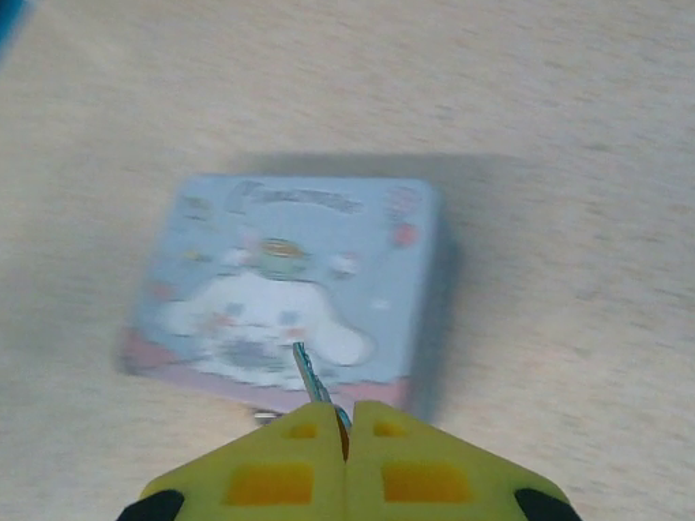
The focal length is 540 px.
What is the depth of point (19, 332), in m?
0.45
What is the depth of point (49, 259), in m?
0.48
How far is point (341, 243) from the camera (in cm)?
28.2
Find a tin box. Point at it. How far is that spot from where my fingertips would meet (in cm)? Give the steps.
Where the fingertips would meet: pixel (346, 431), depth: about 9.3 cm
Tin box: pixel (296, 269), depth: about 28.6 cm
Forward = object depth - fingertip depth = 28.6 - 9.3 = 19.3 cm
Right of the fingertips: about -2.4 cm
Down from the fingertips: about -1.5 cm
Distance = sqrt(forward^2 + right^2 + down^2) = sqrt(19.3^2 + (-2.4)^2 + (-1.5)^2) = 19.5 cm
